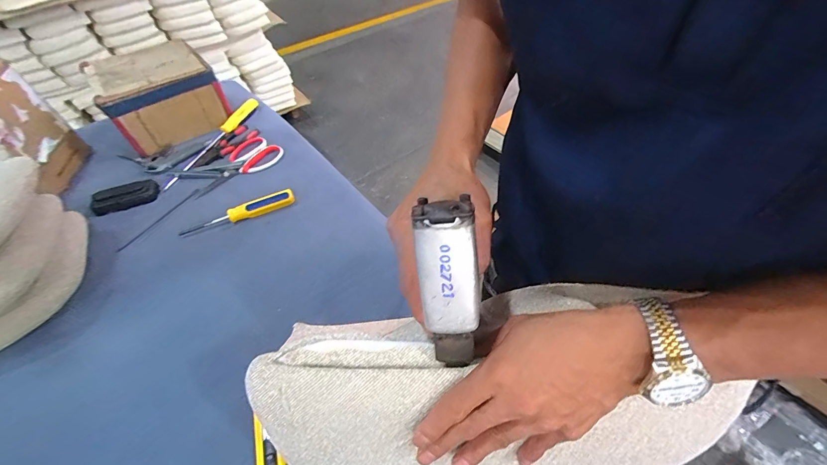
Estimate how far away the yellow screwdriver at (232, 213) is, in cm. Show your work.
Edge pixels: (179, 234), (294, 195)
Physical size across the view ≈ 21.3 cm
Apparent size = sqrt((294 - 179)^2 + (234 - 195)^2) = 121 px
Focal length ≈ 350 px
Distance from the camera = focal length * physical size / apparent size = 350 * 21.3 / 121 = 61.6 cm
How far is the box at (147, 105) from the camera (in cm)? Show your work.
Edge pixels: (98, 108), (209, 64)
Physical size across the view ≈ 25.9 cm
Apparent size = sqrt((209 - 98)^2 + (108 - 64)^2) = 119 px
Distance from the camera = focal length * physical size / apparent size = 350 * 25.9 / 119 = 76.2 cm
